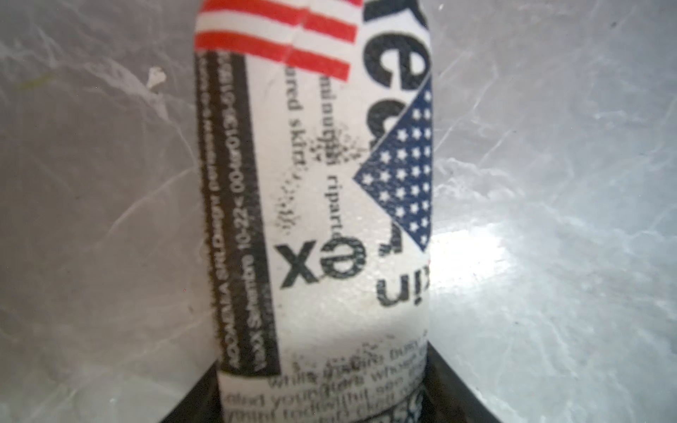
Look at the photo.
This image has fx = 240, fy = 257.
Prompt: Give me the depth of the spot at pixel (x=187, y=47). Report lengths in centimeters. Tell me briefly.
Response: Looks like 8.1 centimeters.

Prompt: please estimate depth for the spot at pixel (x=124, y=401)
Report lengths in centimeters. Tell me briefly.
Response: Looks like 10.2 centimeters.

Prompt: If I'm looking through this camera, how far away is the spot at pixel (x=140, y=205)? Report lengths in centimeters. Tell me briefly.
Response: Depth: 8.9 centimeters.

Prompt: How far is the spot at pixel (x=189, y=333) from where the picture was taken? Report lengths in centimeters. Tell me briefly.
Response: Roughly 9.7 centimeters from the viewpoint.

